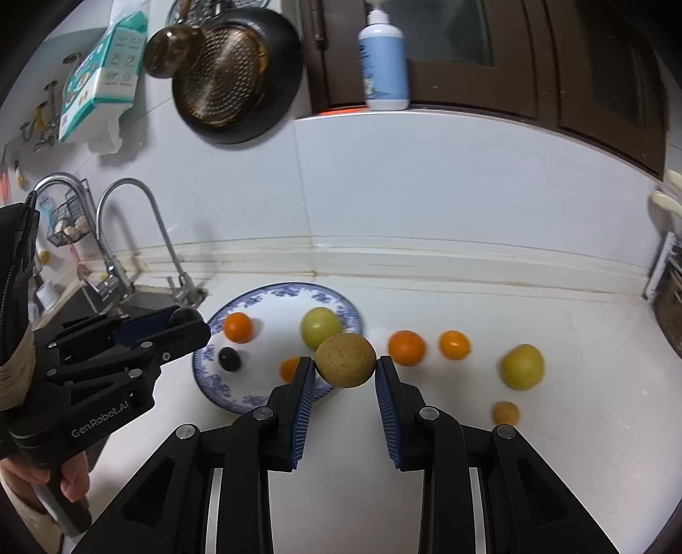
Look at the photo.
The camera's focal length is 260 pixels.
Question: Applying a synthetic depth-of-field filter focused right near the lens, which would lose less detail, the small dull-yellow fruit at (x=346, y=358) or the green fruit at (x=320, y=324)?
[a] the green fruit [b] the small dull-yellow fruit
Answer: b

Question: Which of the small dull-yellow fruit at (x=346, y=358) or the green fruit at (x=320, y=324) could the wrist camera touch with a shorter straight move?
[a] the small dull-yellow fruit [b] the green fruit
Answer: a

